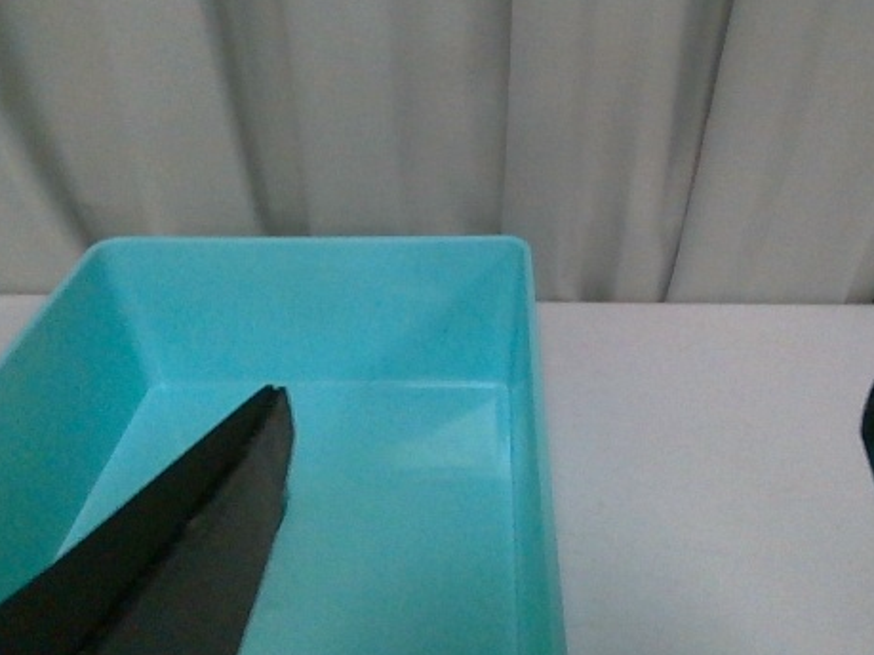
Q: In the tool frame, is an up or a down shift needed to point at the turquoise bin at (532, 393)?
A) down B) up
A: A) down
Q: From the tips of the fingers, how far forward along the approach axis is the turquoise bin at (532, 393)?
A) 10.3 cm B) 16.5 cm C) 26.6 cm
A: B) 16.5 cm
